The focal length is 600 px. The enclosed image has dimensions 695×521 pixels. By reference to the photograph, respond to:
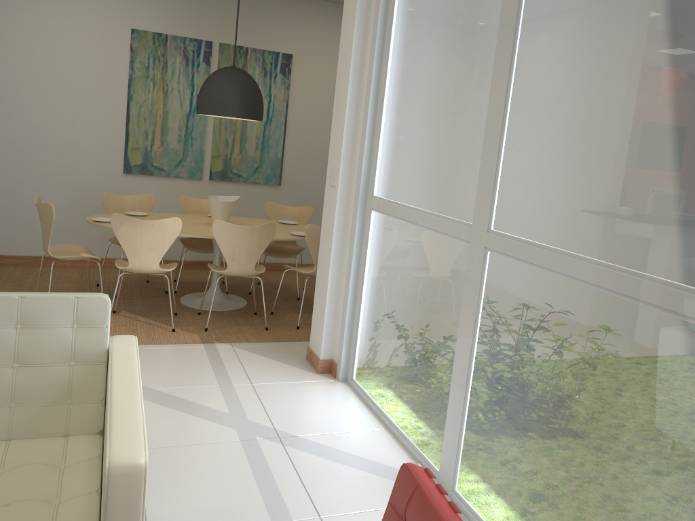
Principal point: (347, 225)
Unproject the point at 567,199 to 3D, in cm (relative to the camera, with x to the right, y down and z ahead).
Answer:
(80, -9, 219)

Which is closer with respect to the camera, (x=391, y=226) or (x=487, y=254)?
(x=487, y=254)

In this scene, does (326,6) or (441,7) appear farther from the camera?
(326,6)

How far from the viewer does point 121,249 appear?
257 inches

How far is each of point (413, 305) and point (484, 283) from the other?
670 mm

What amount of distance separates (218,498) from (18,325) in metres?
1.13

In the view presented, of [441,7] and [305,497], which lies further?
[441,7]

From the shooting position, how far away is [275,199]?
7.06 m

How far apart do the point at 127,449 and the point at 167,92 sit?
545 centimetres

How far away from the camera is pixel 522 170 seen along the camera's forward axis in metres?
2.44

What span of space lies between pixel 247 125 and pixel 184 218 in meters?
1.58

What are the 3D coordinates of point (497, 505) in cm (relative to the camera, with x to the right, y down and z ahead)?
(62, 116, 248)

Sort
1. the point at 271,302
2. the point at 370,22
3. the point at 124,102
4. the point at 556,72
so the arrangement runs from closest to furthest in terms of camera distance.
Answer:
the point at 556,72, the point at 370,22, the point at 271,302, the point at 124,102

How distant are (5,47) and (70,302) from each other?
188 inches

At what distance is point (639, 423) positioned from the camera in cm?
185

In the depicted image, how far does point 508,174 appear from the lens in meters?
2.52

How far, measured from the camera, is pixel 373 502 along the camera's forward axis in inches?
106

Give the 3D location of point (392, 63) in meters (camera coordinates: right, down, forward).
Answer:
(0.27, -0.98, 3.65)

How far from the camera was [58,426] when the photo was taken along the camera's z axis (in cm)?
212

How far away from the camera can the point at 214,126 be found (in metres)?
6.66

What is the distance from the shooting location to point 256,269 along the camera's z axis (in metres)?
5.09

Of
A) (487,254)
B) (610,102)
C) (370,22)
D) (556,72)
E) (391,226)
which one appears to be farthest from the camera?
(370,22)

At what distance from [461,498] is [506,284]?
1.02 m
